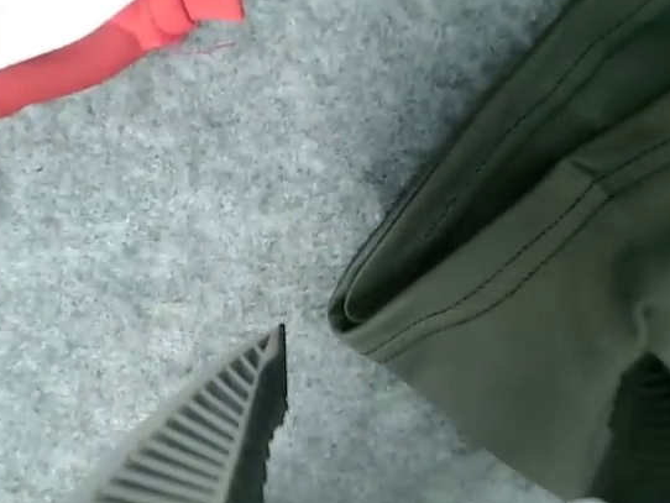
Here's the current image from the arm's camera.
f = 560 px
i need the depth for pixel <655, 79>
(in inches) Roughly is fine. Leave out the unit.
6

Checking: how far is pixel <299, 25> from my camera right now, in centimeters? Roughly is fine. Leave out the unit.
13

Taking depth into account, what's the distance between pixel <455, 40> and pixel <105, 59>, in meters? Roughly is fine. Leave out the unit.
0.08

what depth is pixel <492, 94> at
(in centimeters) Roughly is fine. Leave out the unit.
14

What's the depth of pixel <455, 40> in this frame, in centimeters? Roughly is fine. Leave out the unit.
14

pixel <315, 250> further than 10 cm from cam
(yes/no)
yes

